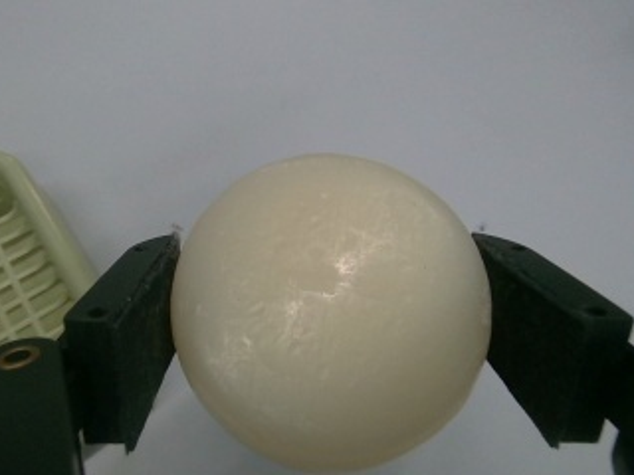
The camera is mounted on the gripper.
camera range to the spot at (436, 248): 8.0 cm.
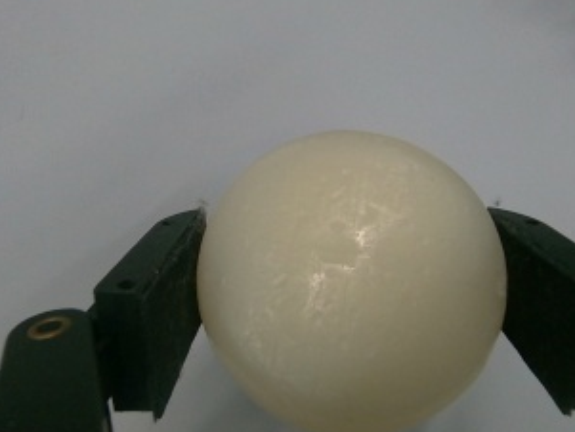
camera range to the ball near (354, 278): 7.1 cm.
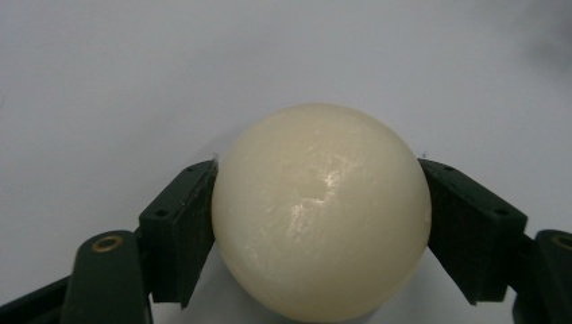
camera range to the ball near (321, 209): 7.1 cm.
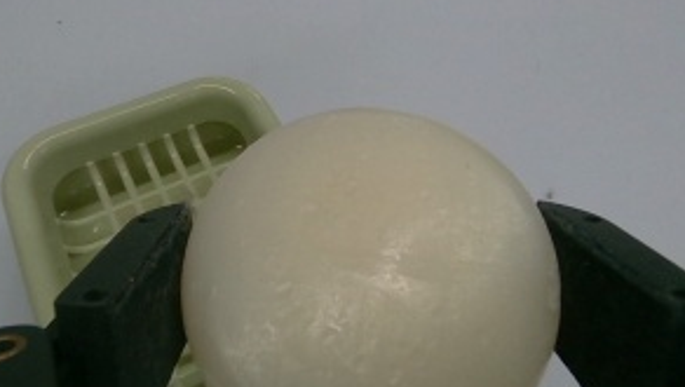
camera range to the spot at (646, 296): 7.1 cm.
